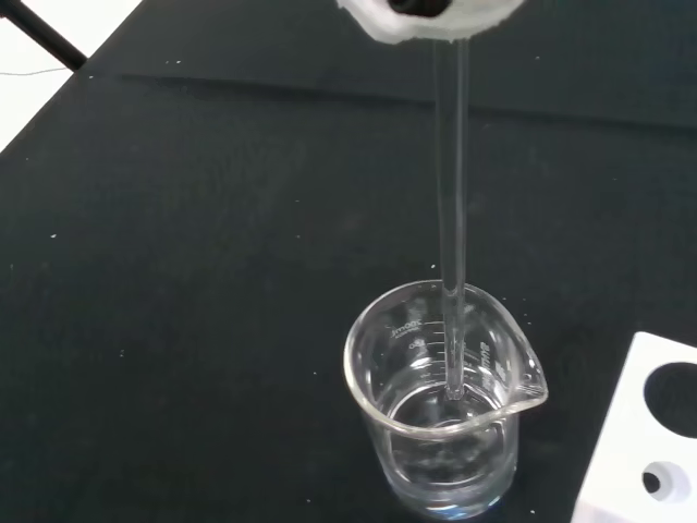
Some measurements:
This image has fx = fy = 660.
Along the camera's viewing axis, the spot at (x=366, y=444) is 13.3 inches out.
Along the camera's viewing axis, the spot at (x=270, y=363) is 14.8 inches out.
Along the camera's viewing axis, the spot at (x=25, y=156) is 21.0 inches out.
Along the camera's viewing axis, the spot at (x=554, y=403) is 13.1 inches out.
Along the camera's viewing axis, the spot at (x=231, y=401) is 14.4 inches out.
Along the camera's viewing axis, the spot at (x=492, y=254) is 15.6 inches out.
